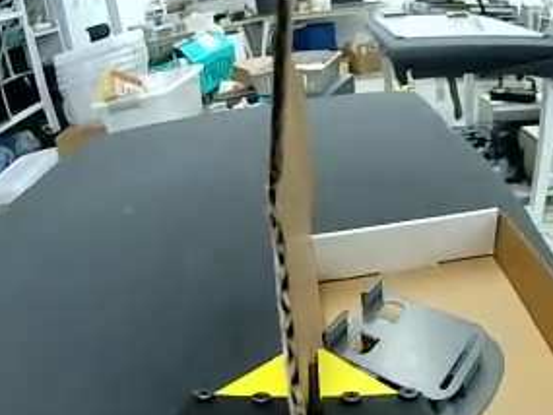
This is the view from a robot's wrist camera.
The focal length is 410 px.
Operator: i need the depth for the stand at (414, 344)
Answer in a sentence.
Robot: The camera sees the stand at (414, 344) at a depth of 0.196 m.
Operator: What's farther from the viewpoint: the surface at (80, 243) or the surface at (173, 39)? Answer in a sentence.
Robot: Of the surface at (80, 243) and the surface at (173, 39), the one with the larger depth is the surface at (173, 39).
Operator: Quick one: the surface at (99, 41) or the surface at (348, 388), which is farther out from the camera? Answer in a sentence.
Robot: Between the surface at (348, 388) and the surface at (99, 41), the one lying at greater depth is the surface at (99, 41).
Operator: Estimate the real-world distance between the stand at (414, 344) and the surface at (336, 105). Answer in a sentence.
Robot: The segment joining the stand at (414, 344) and the surface at (336, 105) has a length of 0.520 m.
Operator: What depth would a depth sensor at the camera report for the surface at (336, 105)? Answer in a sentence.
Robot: The scene depth at the surface at (336, 105) is 0.657 m.
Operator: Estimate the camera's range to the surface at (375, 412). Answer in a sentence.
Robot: The camera is separated from the surface at (375, 412) by 0.076 m.
